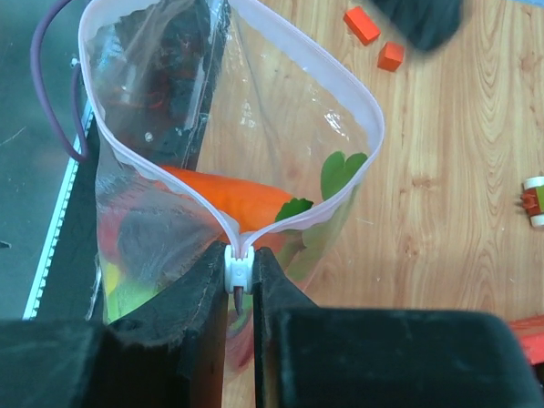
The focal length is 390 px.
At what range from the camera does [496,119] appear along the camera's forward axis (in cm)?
54.5

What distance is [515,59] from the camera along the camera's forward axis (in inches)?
22.62

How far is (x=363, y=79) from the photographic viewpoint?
52.7 cm

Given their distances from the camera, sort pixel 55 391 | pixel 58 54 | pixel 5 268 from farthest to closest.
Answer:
pixel 58 54 > pixel 5 268 > pixel 55 391

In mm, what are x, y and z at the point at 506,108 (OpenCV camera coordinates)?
(325, -132, 552)

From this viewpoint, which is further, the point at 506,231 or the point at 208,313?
the point at 506,231

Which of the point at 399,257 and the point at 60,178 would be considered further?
the point at 399,257

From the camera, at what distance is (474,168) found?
52.1 cm

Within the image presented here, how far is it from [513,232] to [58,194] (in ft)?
1.821

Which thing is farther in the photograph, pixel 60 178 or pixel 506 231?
pixel 506 231

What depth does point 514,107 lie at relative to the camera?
555mm

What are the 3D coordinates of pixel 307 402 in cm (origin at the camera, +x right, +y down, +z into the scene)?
(0.3, 1.5, 3.0)

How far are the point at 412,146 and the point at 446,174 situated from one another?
5.6 cm

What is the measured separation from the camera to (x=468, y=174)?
517 millimetres

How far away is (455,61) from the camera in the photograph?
55.7cm

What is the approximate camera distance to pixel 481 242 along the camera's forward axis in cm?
49.7

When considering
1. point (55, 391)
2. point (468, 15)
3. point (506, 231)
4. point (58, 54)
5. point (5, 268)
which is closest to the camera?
point (55, 391)

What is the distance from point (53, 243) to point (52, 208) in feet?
0.130

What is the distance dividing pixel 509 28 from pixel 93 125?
60.0cm

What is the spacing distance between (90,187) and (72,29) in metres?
0.207

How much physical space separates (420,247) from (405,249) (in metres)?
0.021

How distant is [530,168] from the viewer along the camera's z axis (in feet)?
1.755

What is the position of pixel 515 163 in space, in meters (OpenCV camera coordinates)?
(0.325, -0.054, 0.533)
